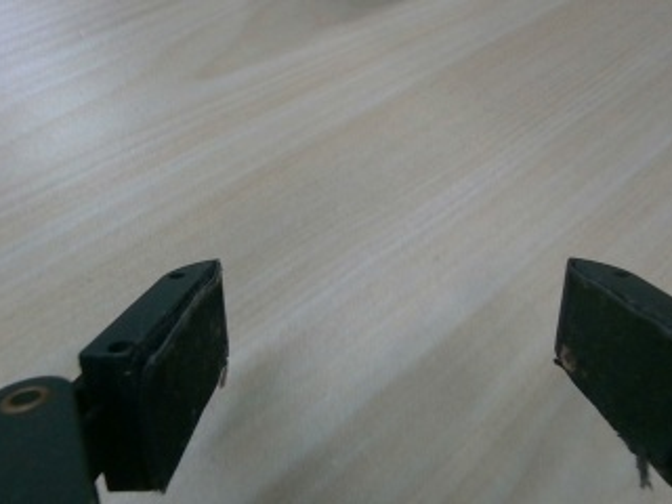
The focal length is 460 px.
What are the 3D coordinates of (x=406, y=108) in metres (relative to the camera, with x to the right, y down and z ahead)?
(0.027, -0.054, 0.171)

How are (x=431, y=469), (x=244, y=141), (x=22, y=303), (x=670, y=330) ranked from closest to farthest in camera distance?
(x=670, y=330) < (x=431, y=469) < (x=22, y=303) < (x=244, y=141)

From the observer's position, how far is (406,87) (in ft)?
0.581

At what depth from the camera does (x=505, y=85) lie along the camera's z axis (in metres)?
0.180

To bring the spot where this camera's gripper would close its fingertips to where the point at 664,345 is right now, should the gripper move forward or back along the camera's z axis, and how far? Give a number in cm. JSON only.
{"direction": "back", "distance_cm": 4.8}

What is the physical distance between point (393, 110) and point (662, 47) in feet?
0.431

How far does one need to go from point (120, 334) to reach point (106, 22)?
0.177 m

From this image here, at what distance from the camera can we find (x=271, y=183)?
0.151m

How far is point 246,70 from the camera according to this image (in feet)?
0.591

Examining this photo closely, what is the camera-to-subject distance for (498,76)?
0.597 ft

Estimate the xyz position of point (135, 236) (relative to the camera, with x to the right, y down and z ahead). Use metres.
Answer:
(-0.060, -0.005, 0.140)

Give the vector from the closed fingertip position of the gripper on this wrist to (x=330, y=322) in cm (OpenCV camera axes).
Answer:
(-1.6, 1.2, 1.4)

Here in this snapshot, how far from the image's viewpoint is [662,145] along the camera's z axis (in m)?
0.164

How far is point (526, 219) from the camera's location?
0.479 feet

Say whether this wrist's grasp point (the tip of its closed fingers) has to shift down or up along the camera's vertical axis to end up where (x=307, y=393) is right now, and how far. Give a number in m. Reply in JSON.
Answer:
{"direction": "down", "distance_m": 0.029}

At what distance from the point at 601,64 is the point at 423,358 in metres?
0.155

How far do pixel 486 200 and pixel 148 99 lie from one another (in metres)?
0.127

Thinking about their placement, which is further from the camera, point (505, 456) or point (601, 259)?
point (601, 259)

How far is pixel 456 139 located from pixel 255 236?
8.0 cm

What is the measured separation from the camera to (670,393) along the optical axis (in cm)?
6.3

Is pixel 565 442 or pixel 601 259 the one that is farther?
pixel 601 259

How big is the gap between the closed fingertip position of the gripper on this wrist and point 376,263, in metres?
0.025

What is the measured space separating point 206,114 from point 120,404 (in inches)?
4.96

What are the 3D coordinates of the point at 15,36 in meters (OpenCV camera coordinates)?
(-0.128, -0.086, 0.187)

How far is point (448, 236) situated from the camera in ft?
0.467

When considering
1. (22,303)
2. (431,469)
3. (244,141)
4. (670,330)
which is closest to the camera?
(670,330)
